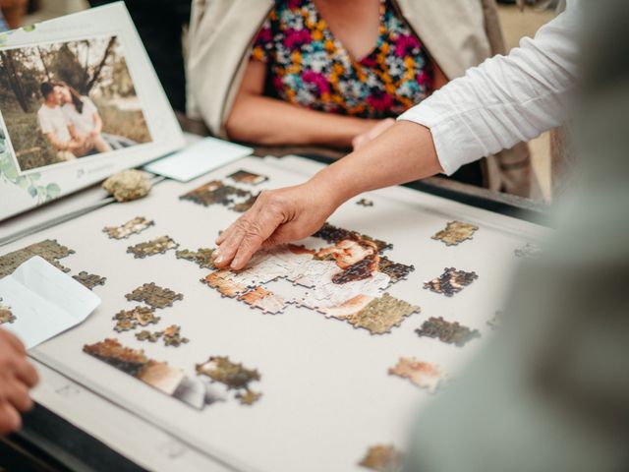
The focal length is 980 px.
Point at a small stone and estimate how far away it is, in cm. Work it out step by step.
Location: (128, 185)
Opposite edges: (102, 187), (150, 184)
Apparent size = sqrt((150 - 102)^2 + (187 - 184)^2) = 48 px
Actual size ≈ 6.8 cm
Distance from the camera = focal length * actual size / apparent size = 980 * 6.8 / 48 = 138.8 cm
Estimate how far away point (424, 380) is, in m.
1.048
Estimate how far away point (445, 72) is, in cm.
150.5
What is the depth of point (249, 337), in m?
1.109
